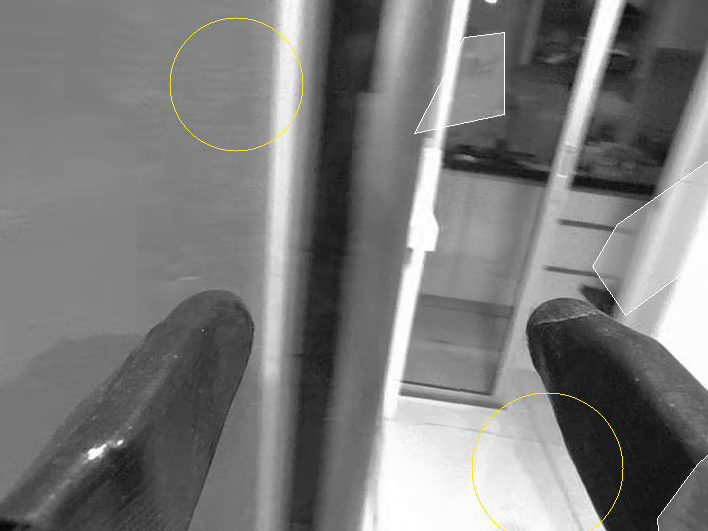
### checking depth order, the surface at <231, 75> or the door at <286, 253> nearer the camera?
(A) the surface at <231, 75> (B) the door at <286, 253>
A

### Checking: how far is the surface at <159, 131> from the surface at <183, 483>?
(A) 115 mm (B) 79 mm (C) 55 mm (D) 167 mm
B

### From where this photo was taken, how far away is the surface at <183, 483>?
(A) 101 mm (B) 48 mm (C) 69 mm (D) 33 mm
C

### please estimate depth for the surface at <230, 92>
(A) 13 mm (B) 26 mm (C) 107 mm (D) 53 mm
C

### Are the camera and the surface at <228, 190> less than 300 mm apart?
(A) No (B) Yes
B

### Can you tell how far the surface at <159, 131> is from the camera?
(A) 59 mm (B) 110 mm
B

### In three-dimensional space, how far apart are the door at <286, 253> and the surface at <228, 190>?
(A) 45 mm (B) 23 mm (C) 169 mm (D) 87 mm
B

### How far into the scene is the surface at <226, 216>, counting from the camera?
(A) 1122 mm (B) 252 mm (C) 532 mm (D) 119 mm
D

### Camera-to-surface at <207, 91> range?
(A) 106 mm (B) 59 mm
A

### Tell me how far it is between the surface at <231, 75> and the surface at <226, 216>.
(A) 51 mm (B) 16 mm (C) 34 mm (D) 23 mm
C

